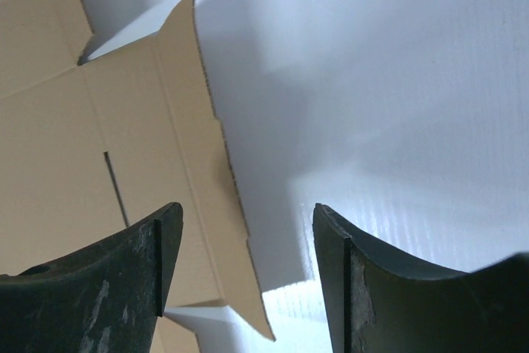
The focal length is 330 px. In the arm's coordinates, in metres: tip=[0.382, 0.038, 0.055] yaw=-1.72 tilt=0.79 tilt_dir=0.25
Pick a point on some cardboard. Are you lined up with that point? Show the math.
Cardboard: pixel (53, 125)
Spot straight below the gripper: (277, 192)
Error right in the picture ≈ -0.179 m
Error up in the picture ≈ 0.038 m
Picture right, in the arm's axes = (cos(yaw), sin(yaw)) = (cos(-1.72), sin(-1.72)) = (-0.149, -0.989)
Picture up, in the arm's axes = (-sin(yaw), cos(yaw)) = (0.989, -0.149)
Move = error right × picture right + error up × picture up = -0.179 × (-0.149, -0.989) + 0.038 × (0.989, -0.149) = (0.064, 0.171) m
Goal = tip + move = (0.382, 0.038) + (0.064, 0.171) = (0.446, 0.209) m
Length of the move = √(0.064² + 0.171²) = 0.183 m
Lined up (within 0.02 m)? 0.183 ≥ 0.02, so no
